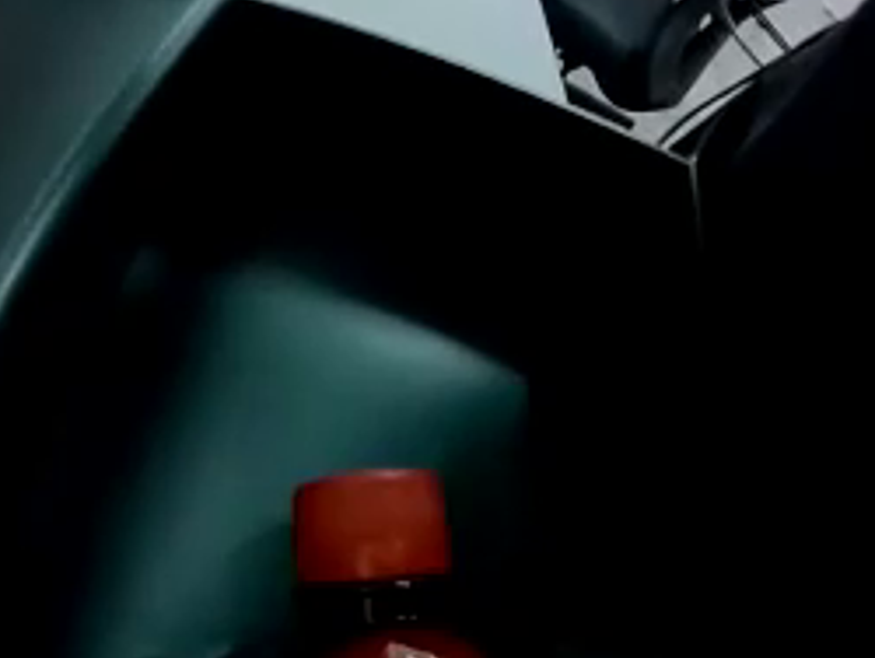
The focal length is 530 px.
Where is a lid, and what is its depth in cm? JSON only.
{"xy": [362, 526], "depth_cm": 8.4}
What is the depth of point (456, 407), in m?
0.15
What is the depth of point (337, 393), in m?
0.15
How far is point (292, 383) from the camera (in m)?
0.15
